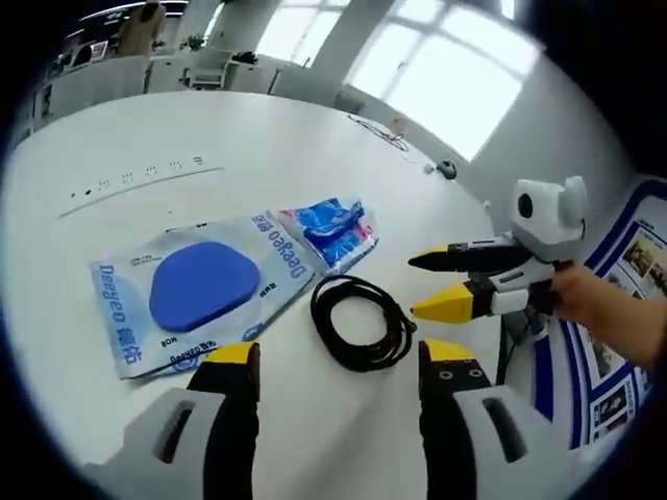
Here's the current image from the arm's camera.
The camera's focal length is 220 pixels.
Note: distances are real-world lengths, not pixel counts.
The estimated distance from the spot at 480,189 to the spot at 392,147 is 1.27 metres.
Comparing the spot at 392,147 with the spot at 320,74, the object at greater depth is the spot at 320,74.
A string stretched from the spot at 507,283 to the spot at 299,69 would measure 3.39 metres.
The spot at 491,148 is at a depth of 1.52 metres.
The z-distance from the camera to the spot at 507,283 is 0.13 metres.
